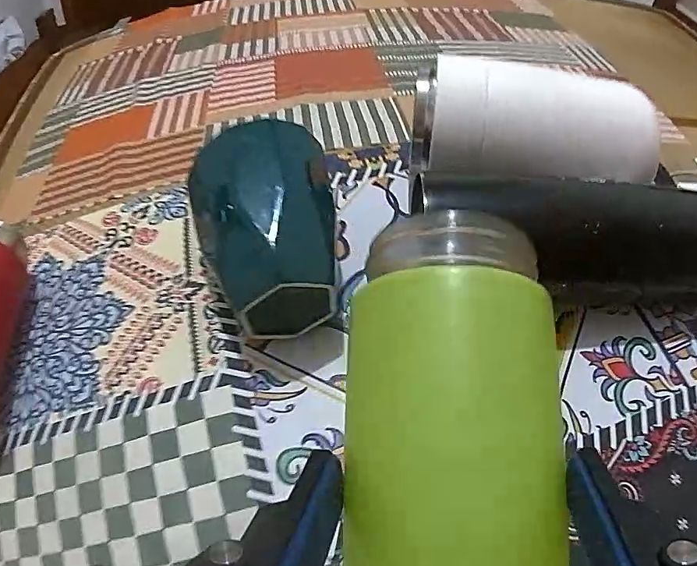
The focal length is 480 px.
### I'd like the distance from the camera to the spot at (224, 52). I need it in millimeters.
836

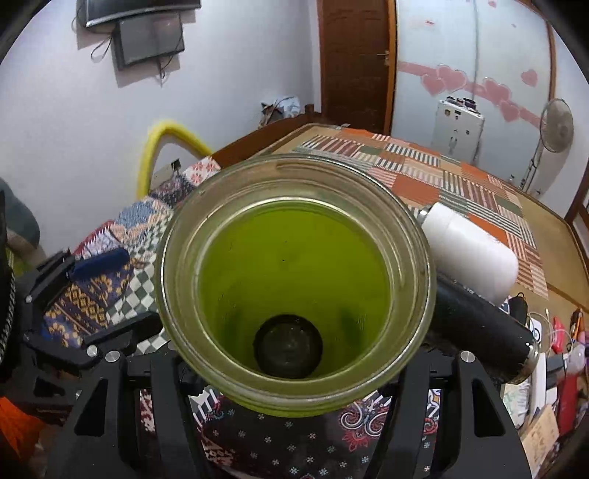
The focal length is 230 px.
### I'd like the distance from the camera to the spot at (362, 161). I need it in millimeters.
854

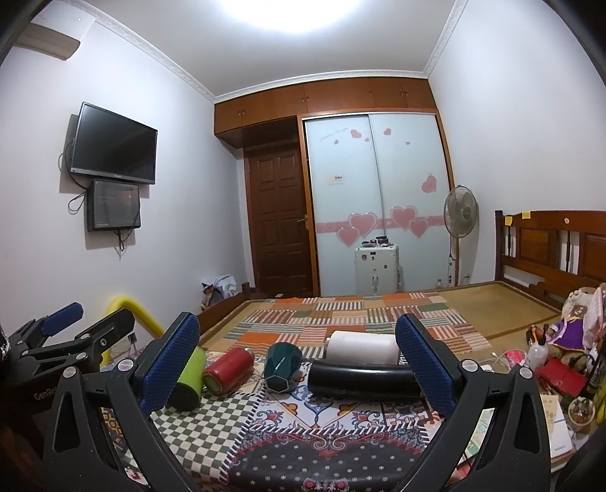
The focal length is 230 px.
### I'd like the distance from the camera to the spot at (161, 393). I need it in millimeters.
66

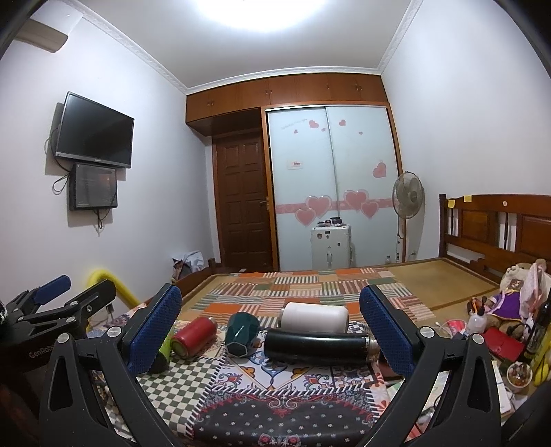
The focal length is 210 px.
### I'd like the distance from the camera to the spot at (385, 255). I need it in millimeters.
2140

